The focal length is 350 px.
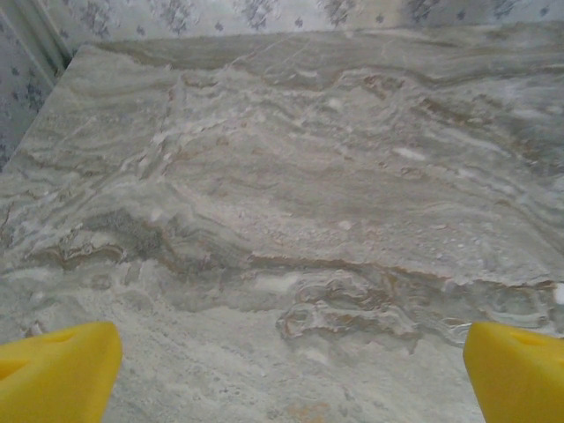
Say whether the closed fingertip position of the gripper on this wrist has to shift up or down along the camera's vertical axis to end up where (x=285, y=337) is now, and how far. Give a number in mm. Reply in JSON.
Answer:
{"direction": "down", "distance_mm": 59}

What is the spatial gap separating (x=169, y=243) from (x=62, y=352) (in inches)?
9.52

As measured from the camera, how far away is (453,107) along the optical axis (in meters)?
0.397

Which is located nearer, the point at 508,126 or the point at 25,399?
the point at 25,399

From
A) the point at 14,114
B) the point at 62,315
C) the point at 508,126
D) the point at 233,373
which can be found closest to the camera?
the point at 233,373

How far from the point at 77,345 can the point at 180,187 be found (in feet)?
0.916

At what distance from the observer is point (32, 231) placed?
32.2cm

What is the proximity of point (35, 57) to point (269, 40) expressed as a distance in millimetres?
338

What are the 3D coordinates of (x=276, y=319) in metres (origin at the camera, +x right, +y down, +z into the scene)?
(-0.008, 0.082, 0.265)

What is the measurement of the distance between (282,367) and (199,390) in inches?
2.33

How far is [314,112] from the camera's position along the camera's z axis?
1.317 feet

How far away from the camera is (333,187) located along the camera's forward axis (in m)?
0.336

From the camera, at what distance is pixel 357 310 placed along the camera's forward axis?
10.48 inches

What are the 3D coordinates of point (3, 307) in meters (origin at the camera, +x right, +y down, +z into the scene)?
(-0.231, 0.078, 0.279)

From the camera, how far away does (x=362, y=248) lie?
0.297m

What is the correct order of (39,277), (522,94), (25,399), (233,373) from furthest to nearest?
(522,94)
(39,277)
(233,373)
(25,399)

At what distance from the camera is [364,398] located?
0.758 feet

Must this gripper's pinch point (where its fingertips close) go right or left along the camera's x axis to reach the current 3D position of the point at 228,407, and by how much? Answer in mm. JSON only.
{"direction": "left", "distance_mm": 40}

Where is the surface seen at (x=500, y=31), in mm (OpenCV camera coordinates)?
(304, -257, 486)

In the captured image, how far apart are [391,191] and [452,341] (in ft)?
0.462

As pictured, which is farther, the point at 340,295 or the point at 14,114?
the point at 14,114

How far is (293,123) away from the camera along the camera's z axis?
1.286 ft

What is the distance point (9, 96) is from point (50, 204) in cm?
22.3

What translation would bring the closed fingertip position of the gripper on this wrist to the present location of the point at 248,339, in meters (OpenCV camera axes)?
(-0.030, 0.060, 0.164)

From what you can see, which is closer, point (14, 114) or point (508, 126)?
point (508, 126)

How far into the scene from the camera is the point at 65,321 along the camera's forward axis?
0.888 ft

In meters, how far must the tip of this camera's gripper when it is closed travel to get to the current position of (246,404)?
0.171
